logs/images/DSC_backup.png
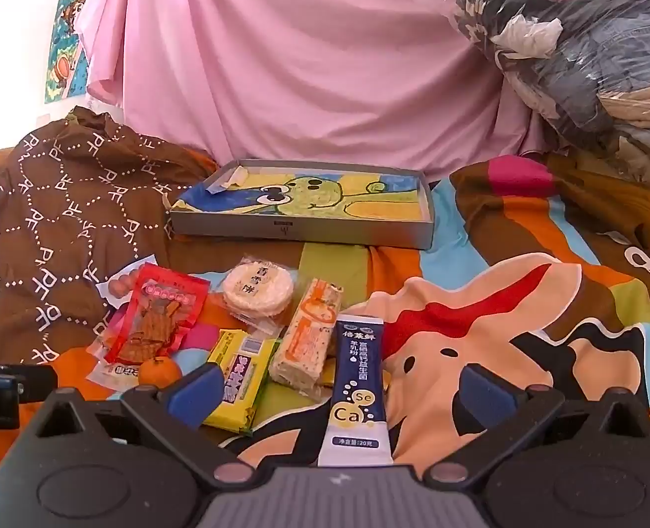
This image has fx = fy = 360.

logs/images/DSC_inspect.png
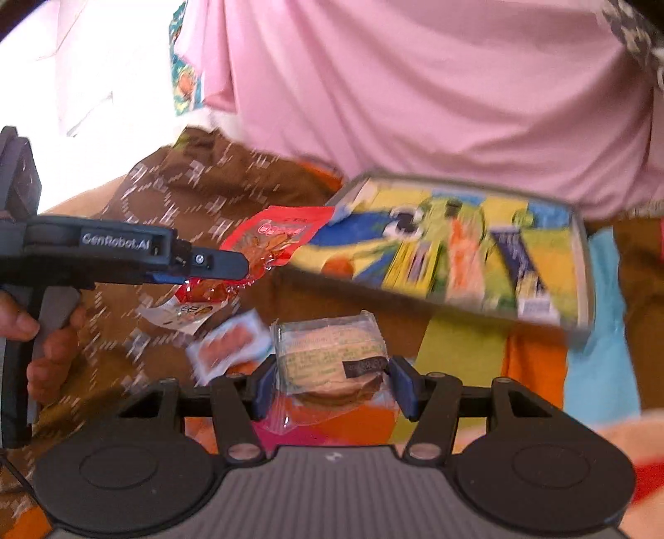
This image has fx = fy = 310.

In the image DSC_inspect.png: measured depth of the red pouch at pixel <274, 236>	229 mm
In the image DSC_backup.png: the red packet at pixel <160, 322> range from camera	333 mm
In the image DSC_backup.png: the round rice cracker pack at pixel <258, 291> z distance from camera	360 mm
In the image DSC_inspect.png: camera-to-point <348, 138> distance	479 mm
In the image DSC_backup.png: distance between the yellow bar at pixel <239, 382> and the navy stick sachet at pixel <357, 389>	87 mm
